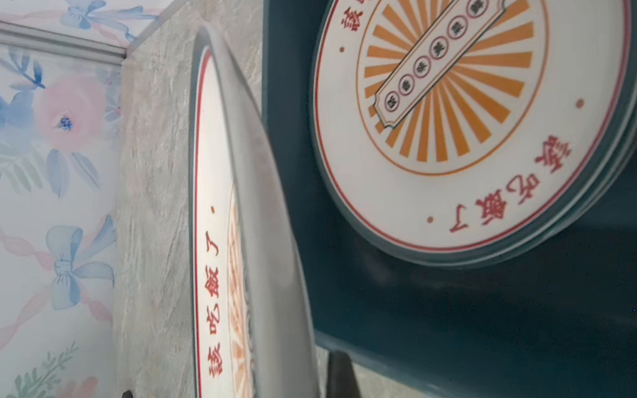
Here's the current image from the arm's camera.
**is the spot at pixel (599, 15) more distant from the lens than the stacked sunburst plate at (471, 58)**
no

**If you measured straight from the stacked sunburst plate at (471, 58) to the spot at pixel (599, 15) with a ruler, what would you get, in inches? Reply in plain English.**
The vector from the stacked sunburst plate at (471, 58) to the spot at pixel (599, 15) has a length of 2.2 inches.

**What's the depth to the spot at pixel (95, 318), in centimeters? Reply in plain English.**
Relative to the camera, the spot at pixel (95, 318) sits at a depth of 79.6 centimeters.

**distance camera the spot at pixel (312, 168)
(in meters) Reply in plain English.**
The spot at pixel (312, 168) sits 0.283 meters from the camera.

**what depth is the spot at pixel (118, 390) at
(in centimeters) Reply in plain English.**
The range from the camera to the spot at pixel (118, 390) is 71.5 centimeters.

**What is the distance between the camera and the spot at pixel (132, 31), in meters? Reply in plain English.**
The spot at pixel (132, 31) has a depth from the camera of 0.726 meters.

